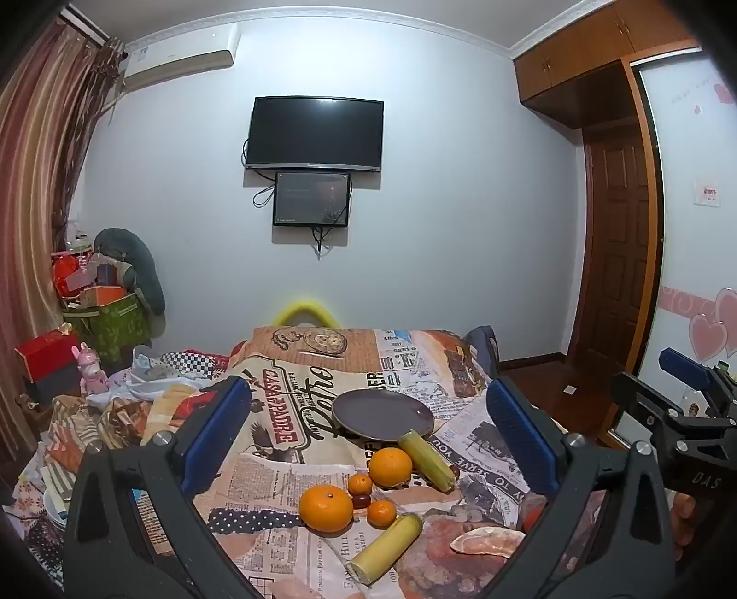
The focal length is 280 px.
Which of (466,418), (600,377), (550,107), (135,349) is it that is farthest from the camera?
(600,377)

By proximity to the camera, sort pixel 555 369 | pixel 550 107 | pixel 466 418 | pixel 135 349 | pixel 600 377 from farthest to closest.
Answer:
pixel 555 369 > pixel 600 377 > pixel 550 107 > pixel 135 349 > pixel 466 418

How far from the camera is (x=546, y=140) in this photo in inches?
63.21

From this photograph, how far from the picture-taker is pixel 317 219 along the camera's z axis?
1.387m

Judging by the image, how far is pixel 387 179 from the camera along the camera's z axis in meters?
1.483

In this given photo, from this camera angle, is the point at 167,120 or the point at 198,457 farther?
the point at 167,120

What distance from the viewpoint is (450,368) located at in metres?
0.704

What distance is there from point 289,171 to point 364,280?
72.0 centimetres

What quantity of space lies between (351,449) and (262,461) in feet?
0.475

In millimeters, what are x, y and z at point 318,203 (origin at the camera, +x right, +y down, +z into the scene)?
(-260, -472, 1370)

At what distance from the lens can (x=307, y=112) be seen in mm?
1257

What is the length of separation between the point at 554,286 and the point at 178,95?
2967 mm

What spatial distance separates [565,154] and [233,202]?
95.06 inches

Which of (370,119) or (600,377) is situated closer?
(370,119)

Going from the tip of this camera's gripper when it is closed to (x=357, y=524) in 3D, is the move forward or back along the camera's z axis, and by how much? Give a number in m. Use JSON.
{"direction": "forward", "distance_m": 0.140}

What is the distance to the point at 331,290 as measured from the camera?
5.131ft

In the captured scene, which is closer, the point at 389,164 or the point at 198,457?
the point at 198,457

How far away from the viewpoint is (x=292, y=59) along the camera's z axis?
120.3 cm

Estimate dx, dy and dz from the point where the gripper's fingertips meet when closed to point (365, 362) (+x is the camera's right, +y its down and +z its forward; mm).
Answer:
(-9, 141, 621)

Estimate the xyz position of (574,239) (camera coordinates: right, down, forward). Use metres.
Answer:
(1.669, -0.466, 1.834)

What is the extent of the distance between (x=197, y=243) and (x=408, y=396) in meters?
1.391

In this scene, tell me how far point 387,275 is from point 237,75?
156.0cm

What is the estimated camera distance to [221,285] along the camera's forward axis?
1430 mm

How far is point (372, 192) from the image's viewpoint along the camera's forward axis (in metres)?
1.486

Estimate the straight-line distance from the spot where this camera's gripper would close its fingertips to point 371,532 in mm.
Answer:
281

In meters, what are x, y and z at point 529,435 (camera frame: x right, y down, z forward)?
(0.055, 0.048, 0.078)

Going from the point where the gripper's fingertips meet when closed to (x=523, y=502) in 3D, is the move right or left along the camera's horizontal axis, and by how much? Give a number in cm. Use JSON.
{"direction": "right", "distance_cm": 23.1}
